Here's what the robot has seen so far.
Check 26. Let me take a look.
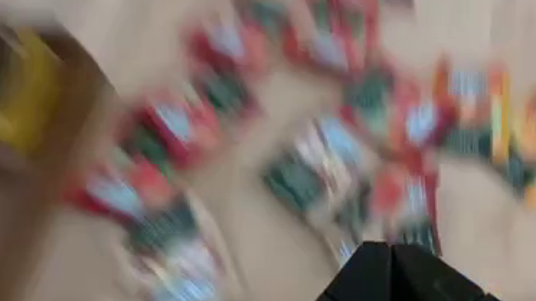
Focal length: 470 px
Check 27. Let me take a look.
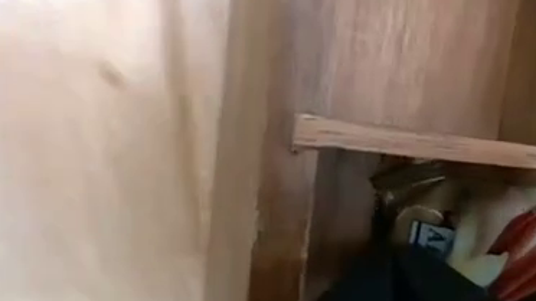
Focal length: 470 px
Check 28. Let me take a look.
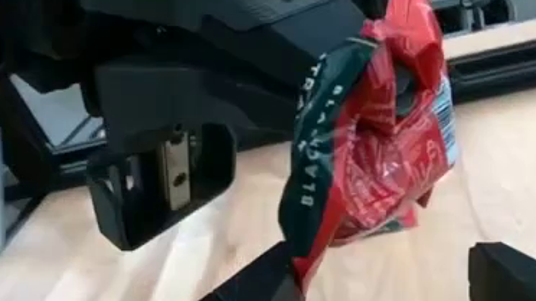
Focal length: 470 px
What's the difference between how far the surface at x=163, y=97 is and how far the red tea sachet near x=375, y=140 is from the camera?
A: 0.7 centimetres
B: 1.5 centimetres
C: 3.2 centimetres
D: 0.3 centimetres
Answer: C
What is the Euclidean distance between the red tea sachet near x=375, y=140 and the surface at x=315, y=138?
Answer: 1.4 centimetres
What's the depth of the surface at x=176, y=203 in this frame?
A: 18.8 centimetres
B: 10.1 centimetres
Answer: A
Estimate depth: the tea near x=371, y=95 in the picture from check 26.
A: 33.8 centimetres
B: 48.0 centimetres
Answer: A
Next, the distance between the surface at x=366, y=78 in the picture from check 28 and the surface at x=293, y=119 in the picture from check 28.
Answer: 2.7 centimetres
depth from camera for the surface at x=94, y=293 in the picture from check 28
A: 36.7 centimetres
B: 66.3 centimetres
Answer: A
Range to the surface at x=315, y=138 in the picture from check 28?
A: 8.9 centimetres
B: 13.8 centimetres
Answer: A
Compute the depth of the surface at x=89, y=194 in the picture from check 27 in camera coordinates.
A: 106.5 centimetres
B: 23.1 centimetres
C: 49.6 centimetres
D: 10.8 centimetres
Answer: D
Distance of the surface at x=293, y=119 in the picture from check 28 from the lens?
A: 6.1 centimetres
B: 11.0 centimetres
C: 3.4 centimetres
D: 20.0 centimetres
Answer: B
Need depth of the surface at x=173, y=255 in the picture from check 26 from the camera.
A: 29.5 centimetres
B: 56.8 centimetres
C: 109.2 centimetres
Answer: A
